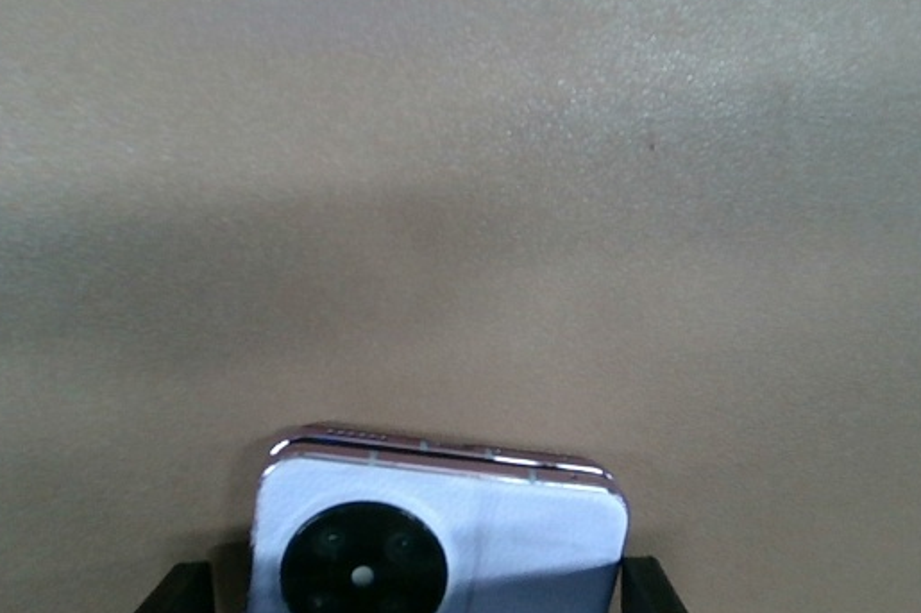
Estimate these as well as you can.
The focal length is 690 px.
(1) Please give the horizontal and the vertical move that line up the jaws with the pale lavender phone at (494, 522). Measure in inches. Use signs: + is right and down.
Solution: 0.6, -0.9
